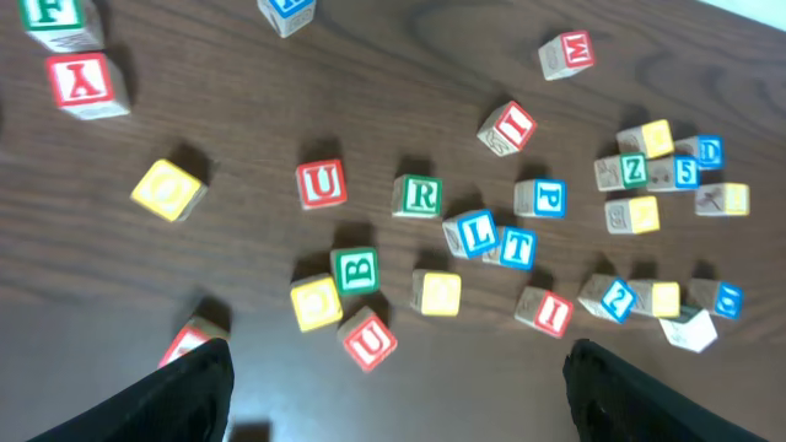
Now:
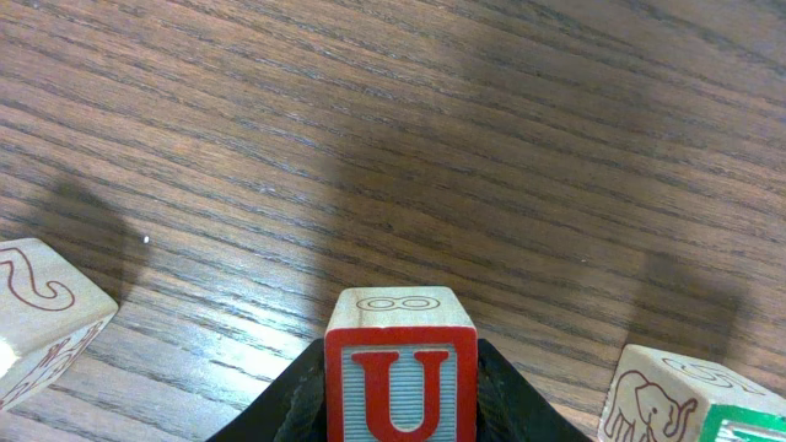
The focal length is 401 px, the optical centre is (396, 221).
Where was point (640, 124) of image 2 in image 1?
[383, 104]
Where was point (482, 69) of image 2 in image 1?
[328, 91]
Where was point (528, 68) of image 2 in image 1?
[343, 90]
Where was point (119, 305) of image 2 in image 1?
[208, 187]
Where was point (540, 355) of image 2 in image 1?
[366, 186]
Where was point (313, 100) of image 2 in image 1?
[272, 106]
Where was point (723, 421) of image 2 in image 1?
[409, 180]
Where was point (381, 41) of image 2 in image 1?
[292, 85]
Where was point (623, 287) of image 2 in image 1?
[389, 159]
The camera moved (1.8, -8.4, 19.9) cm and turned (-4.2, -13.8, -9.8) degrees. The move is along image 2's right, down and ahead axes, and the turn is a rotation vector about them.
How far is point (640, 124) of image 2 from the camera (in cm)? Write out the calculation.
Same point in image 1: (383, 104)
Lens distortion: small
Without the rotation = (383, 104) rotated by (4.2, 13.8, 9.8) degrees = (505, 76)
Shift in x = 505 − 640 = -135 px
Pixels from centre = 505 − 396 = 109 px
Depth = (focal length × move right − pixels from centre × move ahead) / shift = (401 × 1.8 − 109 × 19.9) / (-135) = (721.8 − 2169.1) / (-135) = -1447.3 / (-135) = 10.7 cm
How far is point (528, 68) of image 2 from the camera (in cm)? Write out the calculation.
Same point in image 1: (343, 90)
Lens distortion: small
Without the rotation = (343, 90) rotated by (4.2, 13.8, 9.8) degrees = (466, 57)
Shift in x = 466 − 528 = -62 px
Pixels from centre = 466 − 396 = 70 px
Depth = (focal length × move right − pixels from centre × move ahead) / shift = (401 × 1.8 − 70 × 19.9) / (-62) = (721.8 − 1393) / (-62) = -671.2 / (-62) = 10.8 cm
